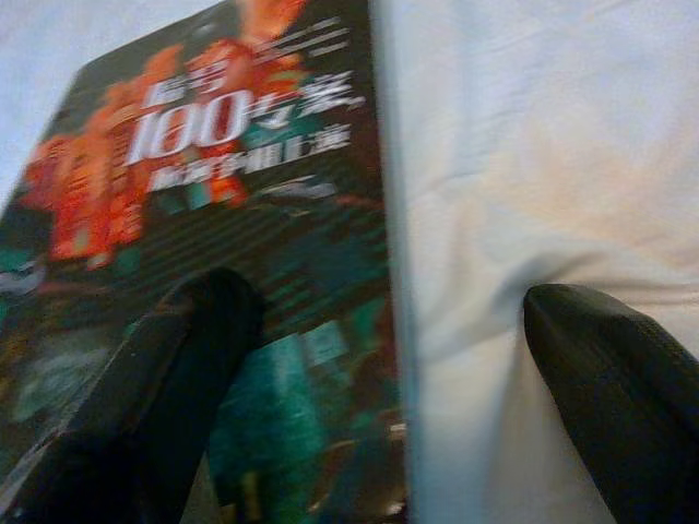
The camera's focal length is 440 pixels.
From where the camera sits, does point (679, 300) lie nearer than the cover at (220, 164)?
Answer: yes
Can you tell how far point (431, 84) is from the camera in m?
Answer: 0.12
Need the closer of point (320, 177) and point (347, 380) to the camera.
Answer: point (347, 380)
Depth of point (366, 253) from the viewer in m?
Answer: 0.10
depth of point (217, 227)
Use m.
Answer: 0.12
Measure how far the cover at (220, 164) and point (679, 300) are from each other. Use m.
Answer: 0.12
Please give distance of point (431, 84) from point (217, 227). Use m.
Answer: 0.07
